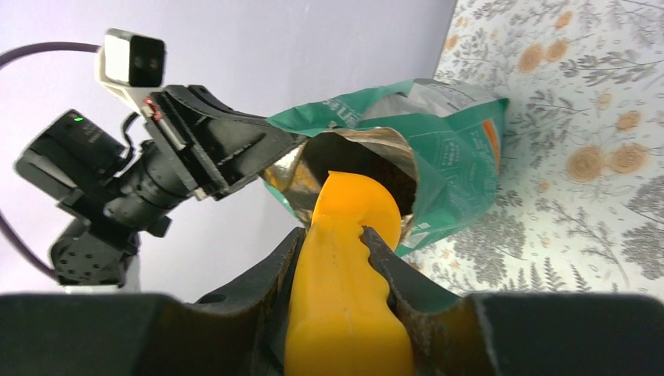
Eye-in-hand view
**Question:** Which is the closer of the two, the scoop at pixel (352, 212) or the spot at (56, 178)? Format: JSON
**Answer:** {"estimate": "scoop at pixel (352, 212)"}

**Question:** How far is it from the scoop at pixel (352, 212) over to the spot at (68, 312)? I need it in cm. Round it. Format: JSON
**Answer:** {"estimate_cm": 14}

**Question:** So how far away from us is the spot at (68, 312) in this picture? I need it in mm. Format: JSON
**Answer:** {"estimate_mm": 33}

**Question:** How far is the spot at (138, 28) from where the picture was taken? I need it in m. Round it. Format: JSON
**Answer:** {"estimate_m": 0.62}

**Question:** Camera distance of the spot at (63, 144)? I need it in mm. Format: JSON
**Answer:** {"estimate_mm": 288}

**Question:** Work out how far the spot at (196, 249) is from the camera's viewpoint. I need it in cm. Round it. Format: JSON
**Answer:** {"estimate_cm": 76}

